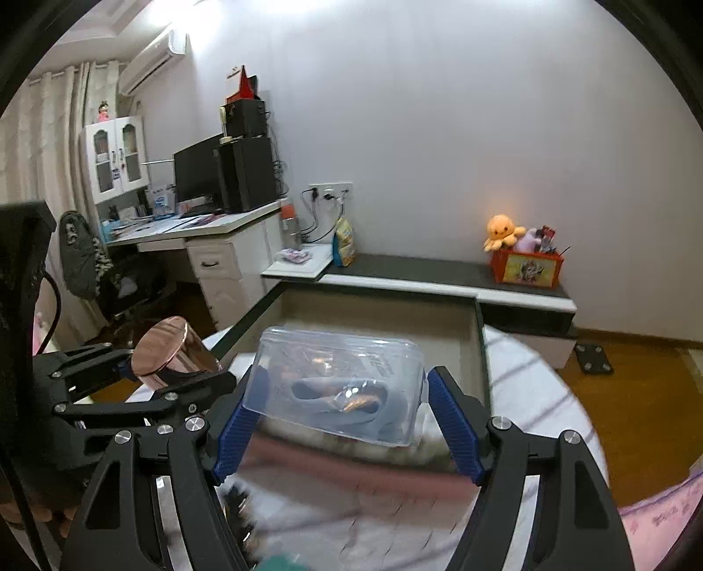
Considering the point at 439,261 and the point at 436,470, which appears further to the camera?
the point at 439,261

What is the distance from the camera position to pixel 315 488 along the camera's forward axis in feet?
0.602

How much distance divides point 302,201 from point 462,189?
83.0 centimetres

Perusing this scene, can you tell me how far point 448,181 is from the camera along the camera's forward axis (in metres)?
1.116

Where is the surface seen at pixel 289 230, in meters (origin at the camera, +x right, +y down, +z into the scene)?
(-0.299, -0.373, 1.383)

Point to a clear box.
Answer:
(338, 387)

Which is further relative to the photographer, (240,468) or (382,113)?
(382,113)

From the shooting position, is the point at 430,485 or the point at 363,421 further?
the point at 430,485

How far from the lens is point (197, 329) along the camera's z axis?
1619 millimetres

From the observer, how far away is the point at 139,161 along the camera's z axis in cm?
155.7

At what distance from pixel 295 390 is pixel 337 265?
1257mm

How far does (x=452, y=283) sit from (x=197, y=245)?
1139mm

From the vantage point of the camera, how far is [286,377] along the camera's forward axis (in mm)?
83

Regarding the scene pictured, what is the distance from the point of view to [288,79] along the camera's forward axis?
1.056 metres

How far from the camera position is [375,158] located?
117.1 centimetres

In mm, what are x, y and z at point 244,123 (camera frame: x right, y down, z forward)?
(-474, -829, 1006)

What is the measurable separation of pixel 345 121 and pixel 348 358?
1.363 m

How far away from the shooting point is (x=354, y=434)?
0.242 ft
